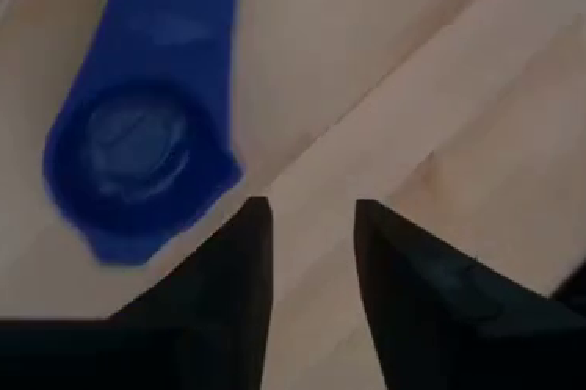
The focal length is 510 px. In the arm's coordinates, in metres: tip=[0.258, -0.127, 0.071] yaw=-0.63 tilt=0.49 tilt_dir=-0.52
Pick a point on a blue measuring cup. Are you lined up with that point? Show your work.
Blue measuring cup: at (146, 118)
Spot straight below the gripper: (205, 137)
Gap right in the image ~ -0.019 m
Gap up in the image ~ 0.009 m
Image right, in the arm's axes = (cos(yaw), sin(yaw)) = (cos(-0.63), sin(-0.63)) = (0.808, -0.589)
Image up, in the arm's axes = (-sin(yaw), cos(yaw)) = (0.589, 0.808)
Move = gap right * image right + gap up * image up = -0.019 * (0.808, -0.589) + 0.009 * (0.589, 0.808) = (-0.010, 0.018) m
Target = tip + move = (0.258, -0.127) + (-0.010, 0.018) = (0.248, -0.109) m
Distance to move = sqrt((-0.010)**2 + 0.018**2) = 0.021 m
Lined up (within 0.02 m)? 0.021 >= 0.02, so no
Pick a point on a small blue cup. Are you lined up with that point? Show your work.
Small blue cup: at (140, 157)
Spot straight below the gripper: (205, 137)
Gap right in the image ~ -0.022 m
Gap up in the image ~ -0.004 m
Image right, in the arm's axes = (cos(yaw), sin(yaw)) = (cos(-0.63), sin(-0.63)) = (0.808, -0.589)
Image up, in the arm's axes = (-sin(yaw), cos(yaw)) = (0.589, 0.808)
Move = gap right * image right + gap up * image up = -0.022 * (0.808, -0.589) + (-0.004) * (0.589, 0.808) = (-0.020, 0.010) m
Target = tip + move = (0.258, -0.127) + (-0.020, 0.010) = (0.238, -0.117) m
Distance to move = sqrt((-0.020)**2 + 0.010**2) = 0.022 m
Lined up (within 0.02 m)? 0.022 >= 0.02, so no
